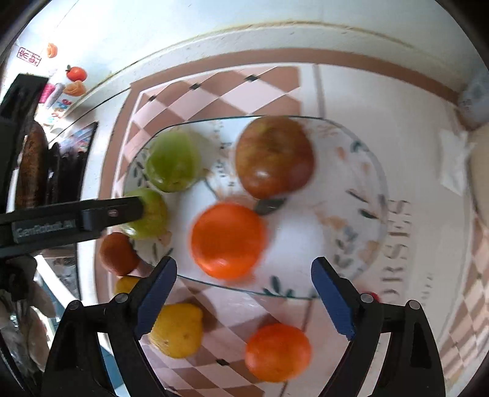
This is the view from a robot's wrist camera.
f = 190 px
Weighing the orange seen at (228, 237) against the oval floral plate for camera distance, the nearer is the orange.
The orange seen at (228, 237) is approximately 5.5 centimeters in width.
From the oval floral plate seen at (335, 218) to the orange seen at (228, 237) it is 9.6 centimeters.
